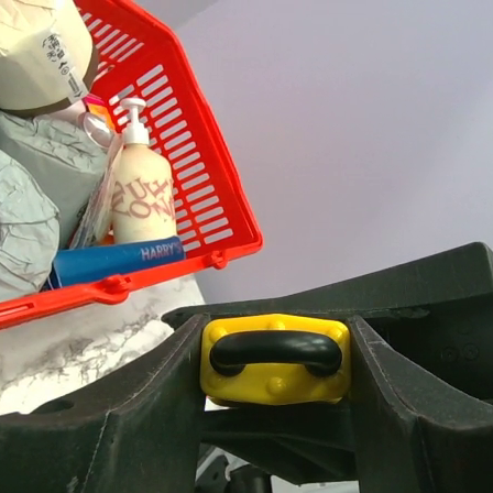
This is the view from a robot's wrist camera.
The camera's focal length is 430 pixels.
Relative to where the hand is now, is the pump bottle left or right?
Answer: left
How far would my fingertips travel in a straight line to get to the yellow plastic-cased padlock?
Answer: roughly 30 mm
How far is it, along the gripper's heading, from the fingertips to the pump bottle?
Answer: roughly 316 mm
